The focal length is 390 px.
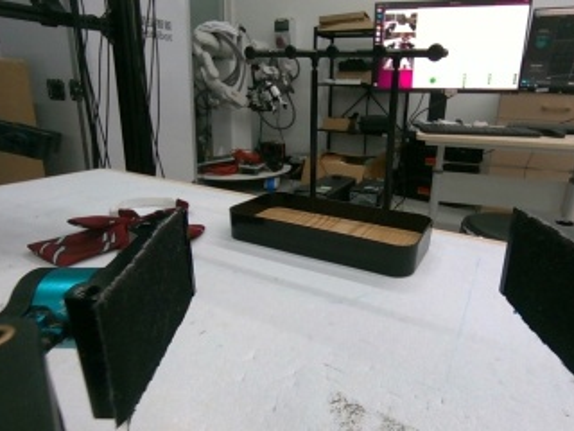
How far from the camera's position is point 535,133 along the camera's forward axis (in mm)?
1386

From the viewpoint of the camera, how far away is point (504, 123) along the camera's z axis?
220.1 cm

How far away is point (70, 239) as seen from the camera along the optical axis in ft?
1.288

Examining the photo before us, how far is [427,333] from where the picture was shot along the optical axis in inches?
10.08

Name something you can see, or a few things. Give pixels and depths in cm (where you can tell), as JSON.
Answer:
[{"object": "tray", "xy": [330, 246], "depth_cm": 35.6}, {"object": "bow tie", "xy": [97, 236]}]

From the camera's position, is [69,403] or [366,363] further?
[366,363]

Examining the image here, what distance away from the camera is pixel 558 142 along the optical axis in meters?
1.277

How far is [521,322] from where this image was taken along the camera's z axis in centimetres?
26.5

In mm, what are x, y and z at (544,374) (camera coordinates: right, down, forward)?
(149, 92, 217)

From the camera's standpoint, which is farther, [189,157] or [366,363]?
[189,157]

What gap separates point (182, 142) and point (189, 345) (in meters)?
2.202

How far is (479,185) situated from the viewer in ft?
5.783

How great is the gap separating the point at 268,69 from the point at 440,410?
3.039m

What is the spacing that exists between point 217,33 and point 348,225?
265.1 cm

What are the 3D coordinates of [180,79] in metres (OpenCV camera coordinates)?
(-0.594, -0.759, 2.209)

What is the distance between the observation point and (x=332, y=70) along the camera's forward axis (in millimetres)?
3004

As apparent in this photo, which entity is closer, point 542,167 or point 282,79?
point 542,167

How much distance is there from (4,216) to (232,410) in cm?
42.9
